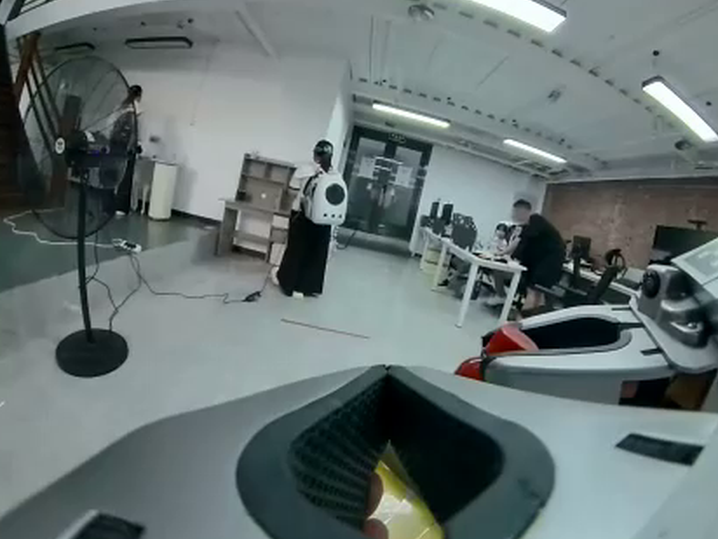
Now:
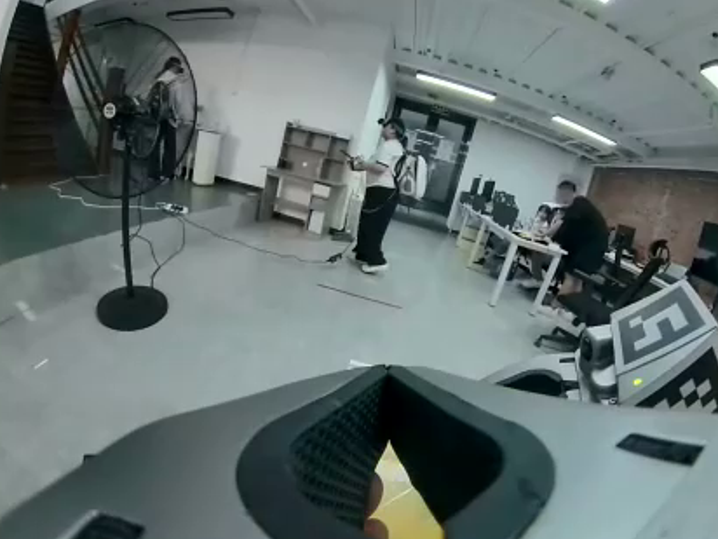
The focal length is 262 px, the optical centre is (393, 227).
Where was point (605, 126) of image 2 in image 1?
[555, 145]
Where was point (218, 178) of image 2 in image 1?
[175, 212]
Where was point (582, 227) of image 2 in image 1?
[540, 243]
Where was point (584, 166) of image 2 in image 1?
[537, 184]
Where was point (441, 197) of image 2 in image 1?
[402, 222]
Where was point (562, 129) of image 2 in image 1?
[514, 151]
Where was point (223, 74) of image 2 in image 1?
[181, 104]
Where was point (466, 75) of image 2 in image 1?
[420, 104]
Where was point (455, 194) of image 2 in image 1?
[416, 218]
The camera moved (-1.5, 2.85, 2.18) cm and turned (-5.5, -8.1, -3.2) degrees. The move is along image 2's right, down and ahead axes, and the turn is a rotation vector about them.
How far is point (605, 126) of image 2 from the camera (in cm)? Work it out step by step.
Match in image 1: (555, 145)
Lens distortion: too large to triangulate
Estimated depth ≈ 355.8 cm
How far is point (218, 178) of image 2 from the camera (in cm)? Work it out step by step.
Match in image 1: (175, 212)
Lens distortion: too large to triangulate
Estimated depth ≈ 340.4 cm
